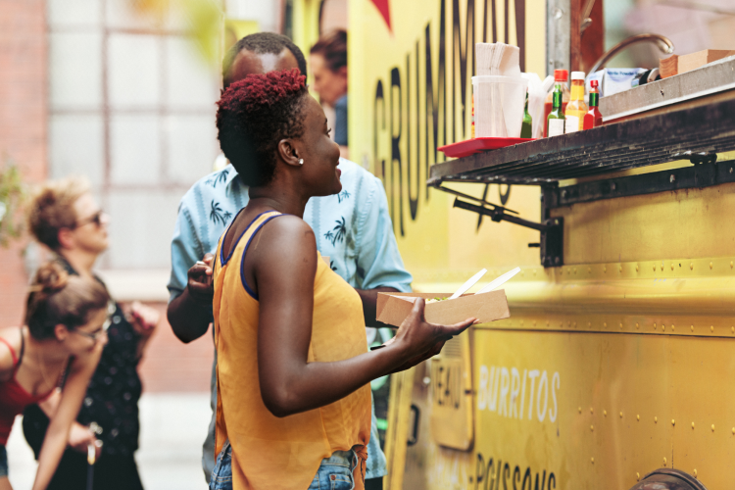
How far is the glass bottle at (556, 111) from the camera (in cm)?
422.3
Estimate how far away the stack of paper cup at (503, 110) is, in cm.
426.2
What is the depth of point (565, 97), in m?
4.43
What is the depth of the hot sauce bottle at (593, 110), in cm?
412.1
